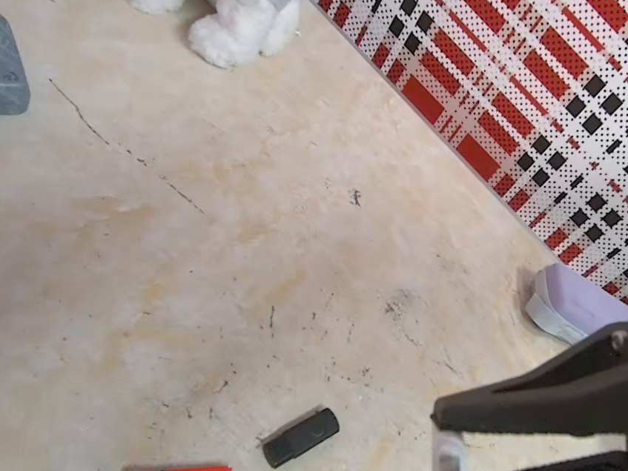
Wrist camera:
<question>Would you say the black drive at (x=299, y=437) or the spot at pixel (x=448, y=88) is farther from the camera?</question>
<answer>the spot at pixel (x=448, y=88)</answer>
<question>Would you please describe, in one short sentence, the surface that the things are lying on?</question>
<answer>They are lying on a beige, mottled surface with dark scratches and marks.</answer>
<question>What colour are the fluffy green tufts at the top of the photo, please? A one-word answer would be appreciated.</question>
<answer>White</answer>
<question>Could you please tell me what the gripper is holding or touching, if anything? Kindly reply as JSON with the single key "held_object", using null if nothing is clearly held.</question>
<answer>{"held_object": null}</answer>
